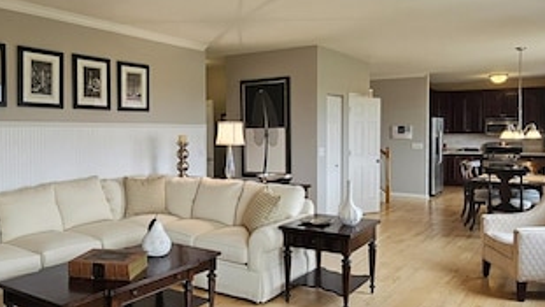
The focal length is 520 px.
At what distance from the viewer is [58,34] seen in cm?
500

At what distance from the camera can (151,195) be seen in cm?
526

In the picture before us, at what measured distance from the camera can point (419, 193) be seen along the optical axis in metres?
10.9

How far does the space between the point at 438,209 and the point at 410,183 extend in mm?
1805

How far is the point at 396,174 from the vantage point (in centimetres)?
1115

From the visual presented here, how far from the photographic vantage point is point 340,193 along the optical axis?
802 centimetres

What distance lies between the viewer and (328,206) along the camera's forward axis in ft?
25.0

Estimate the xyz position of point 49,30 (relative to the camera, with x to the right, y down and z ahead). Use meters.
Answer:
(-2.14, -1.17, 4.92)

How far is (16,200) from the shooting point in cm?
415

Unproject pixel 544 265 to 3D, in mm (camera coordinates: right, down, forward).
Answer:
(2061, 869, 4160)

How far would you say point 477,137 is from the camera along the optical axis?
1285 cm

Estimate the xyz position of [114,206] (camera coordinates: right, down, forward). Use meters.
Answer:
(-1.60, 0.53, 5.14)

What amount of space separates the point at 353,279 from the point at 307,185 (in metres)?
3.11

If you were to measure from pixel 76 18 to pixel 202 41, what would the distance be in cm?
182

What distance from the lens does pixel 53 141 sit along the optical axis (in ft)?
16.1

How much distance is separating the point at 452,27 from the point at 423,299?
3315 mm

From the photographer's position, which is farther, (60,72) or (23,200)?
(60,72)

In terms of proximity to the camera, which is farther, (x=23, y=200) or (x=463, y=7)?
(x=463, y=7)

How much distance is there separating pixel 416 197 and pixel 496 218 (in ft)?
19.7

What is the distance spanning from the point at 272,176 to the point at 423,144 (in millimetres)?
4862

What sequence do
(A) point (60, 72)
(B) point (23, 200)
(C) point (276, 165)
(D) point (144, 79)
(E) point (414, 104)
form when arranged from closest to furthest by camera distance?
1. (B) point (23, 200)
2. (A) point (60, 72)
3. (D) point (144, 79)
4. (C) point (276, 165)
5. (E) point (414, 104)

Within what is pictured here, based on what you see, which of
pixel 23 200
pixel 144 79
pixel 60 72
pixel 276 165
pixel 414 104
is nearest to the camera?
pixel 23 200
